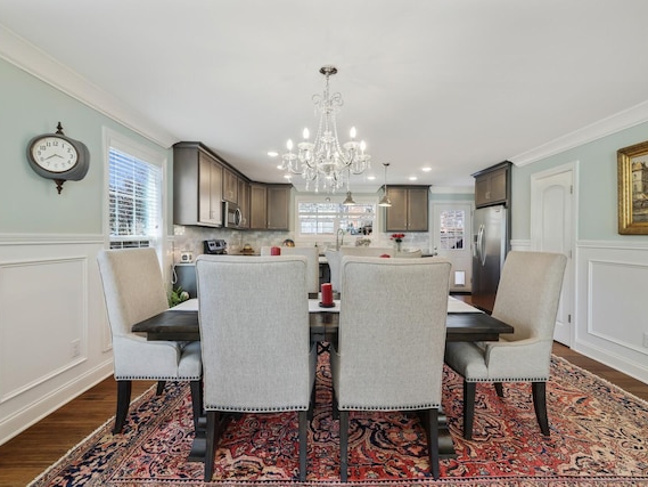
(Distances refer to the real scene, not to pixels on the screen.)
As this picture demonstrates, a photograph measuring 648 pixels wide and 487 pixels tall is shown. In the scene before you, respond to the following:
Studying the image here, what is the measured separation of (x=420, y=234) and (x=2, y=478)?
20.6 feet

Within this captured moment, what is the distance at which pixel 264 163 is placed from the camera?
15.6 ft

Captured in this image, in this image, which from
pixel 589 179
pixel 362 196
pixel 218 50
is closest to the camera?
pixel 218 50

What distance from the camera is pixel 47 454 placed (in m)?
1.77

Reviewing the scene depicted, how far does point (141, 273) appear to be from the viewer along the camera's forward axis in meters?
2.08

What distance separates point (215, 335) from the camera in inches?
58.0

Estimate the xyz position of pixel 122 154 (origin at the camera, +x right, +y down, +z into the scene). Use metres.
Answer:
(-1.83, -0.81, 2.98)

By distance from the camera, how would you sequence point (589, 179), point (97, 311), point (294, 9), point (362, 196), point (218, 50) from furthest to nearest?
point (362, 196), point (589, 179), point (97, 311), point (218, 50), point (294, 9)

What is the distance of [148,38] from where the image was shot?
5.87 feet

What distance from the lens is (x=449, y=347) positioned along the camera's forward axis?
2030 mm

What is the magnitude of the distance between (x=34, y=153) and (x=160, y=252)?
1645 millimetres

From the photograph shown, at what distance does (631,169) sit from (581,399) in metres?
1.99

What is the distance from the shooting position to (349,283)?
4.58 ft

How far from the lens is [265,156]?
14.2 feet

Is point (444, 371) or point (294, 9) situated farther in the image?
point (444, 371)

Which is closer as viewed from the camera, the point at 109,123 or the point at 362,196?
the point at 109,123

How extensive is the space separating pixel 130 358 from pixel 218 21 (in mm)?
1853

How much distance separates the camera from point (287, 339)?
1.46 metres

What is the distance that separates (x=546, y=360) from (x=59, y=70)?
3520 mm

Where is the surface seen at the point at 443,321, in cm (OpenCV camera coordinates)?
(55, 35, 146)

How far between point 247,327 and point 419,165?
4.11 m

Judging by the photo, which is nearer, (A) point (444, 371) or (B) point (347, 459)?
(B) point (347, 459)

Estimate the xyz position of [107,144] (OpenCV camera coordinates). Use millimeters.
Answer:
(-1783, -818, 2708)
